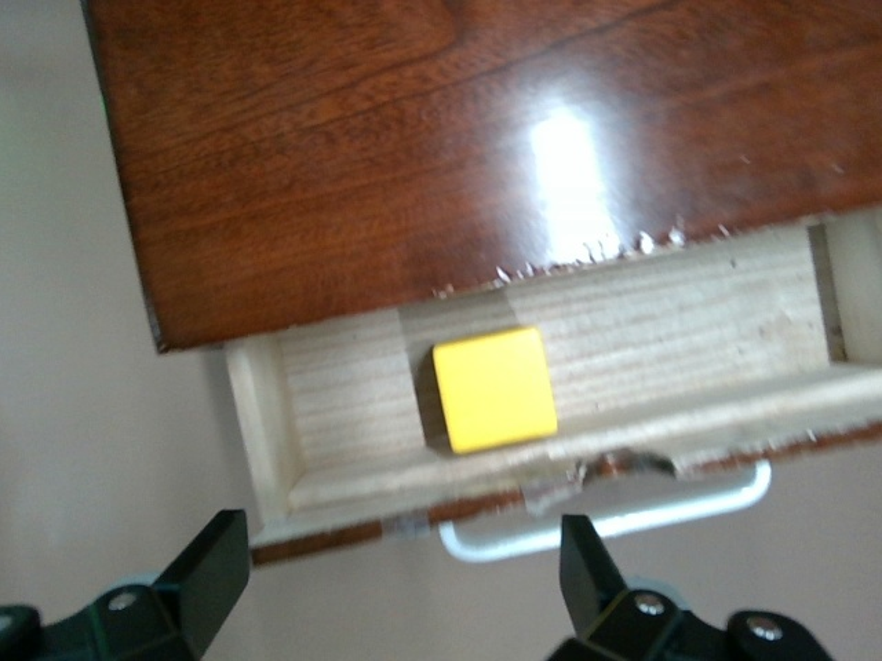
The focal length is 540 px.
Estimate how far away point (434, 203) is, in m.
0.200
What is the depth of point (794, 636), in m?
0.093
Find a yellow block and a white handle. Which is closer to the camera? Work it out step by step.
Yellow block: pixel (498, 400), depth ≈ 24.0 cm
White handle: pixel (706, 499), depth ≈ 27.4 cm
Depths: 24.0 < 27.4
Closer: yellow block
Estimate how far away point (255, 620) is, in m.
0.385
